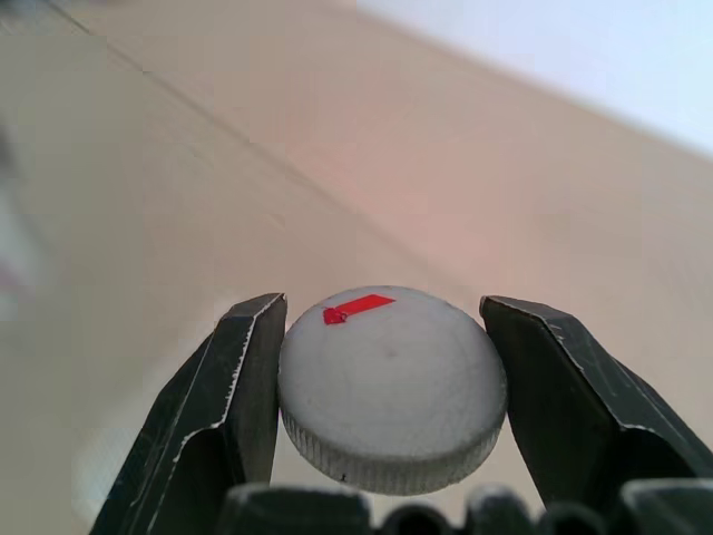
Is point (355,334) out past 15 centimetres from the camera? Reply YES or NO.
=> NO
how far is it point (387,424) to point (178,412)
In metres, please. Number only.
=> 0.034
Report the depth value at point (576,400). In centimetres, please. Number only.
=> 6.4
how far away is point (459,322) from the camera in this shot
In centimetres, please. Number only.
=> 9.4
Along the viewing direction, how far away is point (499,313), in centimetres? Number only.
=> 9.1
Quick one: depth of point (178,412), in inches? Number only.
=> 2.4
